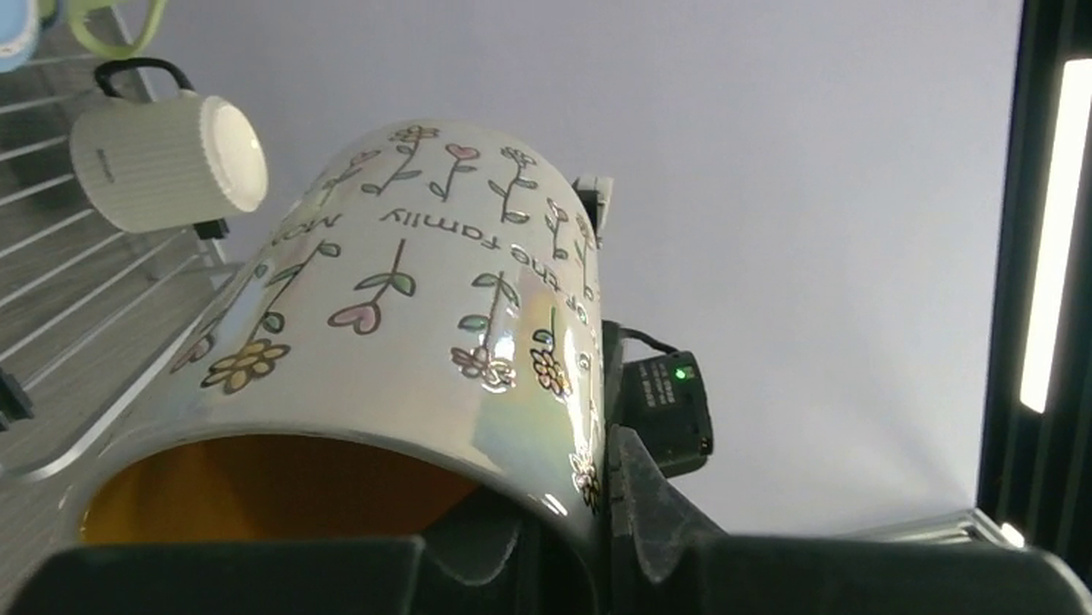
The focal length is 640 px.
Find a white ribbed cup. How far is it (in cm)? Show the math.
Position in the image: (168, 161)
Edges: (158, 102), (179, 225)
Apparent size = √((179 − 158)² + (225 − 102)²) = 125 px
True size ≈ 8.5 cm
Distance = focal length × true size / apparent size = 640 × 8.5 / 125 = 43.5 cm
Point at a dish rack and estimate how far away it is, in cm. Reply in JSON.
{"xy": [85, 294], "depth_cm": 48.4}
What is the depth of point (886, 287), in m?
0.79
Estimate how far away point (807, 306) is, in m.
0.79
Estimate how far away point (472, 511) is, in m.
0.09
